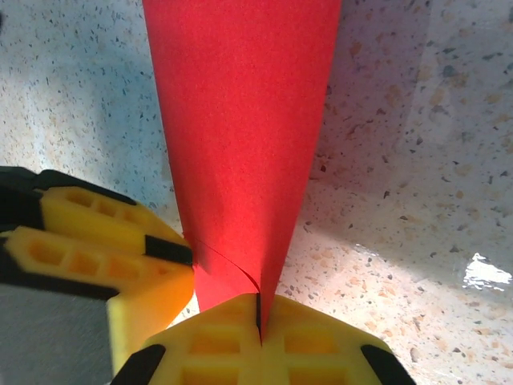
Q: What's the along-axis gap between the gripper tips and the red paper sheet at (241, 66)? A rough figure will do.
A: Still 4 centimeters.
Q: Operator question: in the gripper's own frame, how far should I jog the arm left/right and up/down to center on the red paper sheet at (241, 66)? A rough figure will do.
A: Go 1 centimeter to the left and 7 centimeters up.
